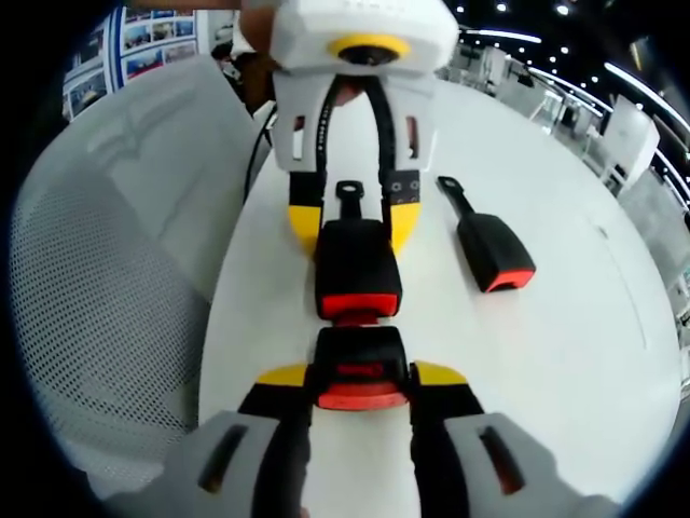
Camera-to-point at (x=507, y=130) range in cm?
47.6 centimeters.
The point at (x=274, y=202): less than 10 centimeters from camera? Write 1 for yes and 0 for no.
0
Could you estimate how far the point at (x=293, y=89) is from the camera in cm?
9.2 centimeters.
